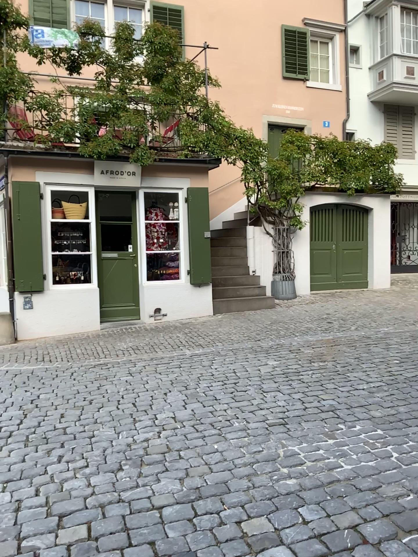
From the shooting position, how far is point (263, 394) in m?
4.14

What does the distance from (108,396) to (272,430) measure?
1652mm

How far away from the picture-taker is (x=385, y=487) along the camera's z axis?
253 centimetres

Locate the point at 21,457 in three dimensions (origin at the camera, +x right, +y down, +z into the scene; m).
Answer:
(-1.25, 1.20, 3.08)

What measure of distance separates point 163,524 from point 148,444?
0.93m

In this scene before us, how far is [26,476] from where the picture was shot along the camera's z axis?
2814 millimetres

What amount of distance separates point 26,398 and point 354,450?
9.58 feet

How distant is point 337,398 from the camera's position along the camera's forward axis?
3965mm

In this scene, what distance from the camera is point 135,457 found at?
300 centimetres

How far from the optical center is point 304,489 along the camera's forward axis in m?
2.54

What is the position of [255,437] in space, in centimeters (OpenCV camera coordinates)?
(31, 112, 323)

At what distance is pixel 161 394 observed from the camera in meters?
4.25

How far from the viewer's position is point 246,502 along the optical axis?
95.9 inches

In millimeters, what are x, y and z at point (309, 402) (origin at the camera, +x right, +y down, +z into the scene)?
(834, 1056, 3883)

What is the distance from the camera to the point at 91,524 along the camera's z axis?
7.61ft
